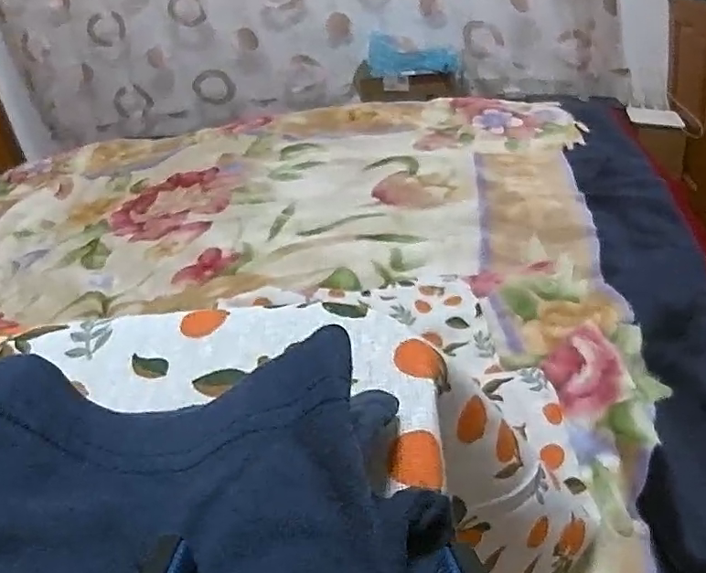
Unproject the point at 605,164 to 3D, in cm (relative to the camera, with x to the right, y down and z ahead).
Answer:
(43.9, -23.0, 90.9)

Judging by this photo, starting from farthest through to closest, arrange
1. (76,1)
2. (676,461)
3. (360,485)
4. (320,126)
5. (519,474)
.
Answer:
(76,1) → (320,126) → (676,461) → (519,474) → (360,485)

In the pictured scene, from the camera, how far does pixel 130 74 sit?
6.291ft

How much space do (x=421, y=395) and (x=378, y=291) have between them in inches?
19.22

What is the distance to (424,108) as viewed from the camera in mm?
1188

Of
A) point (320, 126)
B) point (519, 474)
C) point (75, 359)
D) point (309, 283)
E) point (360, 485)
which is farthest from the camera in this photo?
point (320, 126)

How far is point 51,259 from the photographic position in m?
0.943

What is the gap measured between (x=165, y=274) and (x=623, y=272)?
0.630 metres

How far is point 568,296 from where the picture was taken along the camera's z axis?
624 millimetres

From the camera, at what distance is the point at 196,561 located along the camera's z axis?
105mm

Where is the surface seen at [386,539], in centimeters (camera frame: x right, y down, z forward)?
(0.8, 5.5, 11.4)

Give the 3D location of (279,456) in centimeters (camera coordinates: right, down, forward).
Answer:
(-1.8, 4.1, 13.0)

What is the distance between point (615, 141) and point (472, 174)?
0.327 m

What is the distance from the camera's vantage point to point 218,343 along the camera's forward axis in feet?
0.692

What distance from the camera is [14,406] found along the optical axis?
0.133m

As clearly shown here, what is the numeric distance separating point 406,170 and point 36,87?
5.866 ft

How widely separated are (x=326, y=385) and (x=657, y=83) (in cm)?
205.8

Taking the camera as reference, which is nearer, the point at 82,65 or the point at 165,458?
the point at 165,458

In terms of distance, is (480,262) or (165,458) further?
(480,262)

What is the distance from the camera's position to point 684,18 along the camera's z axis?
146.7cm

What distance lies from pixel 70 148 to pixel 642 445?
2316 mm

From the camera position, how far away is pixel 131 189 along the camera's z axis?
114.0cm

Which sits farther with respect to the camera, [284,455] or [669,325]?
[669,325]
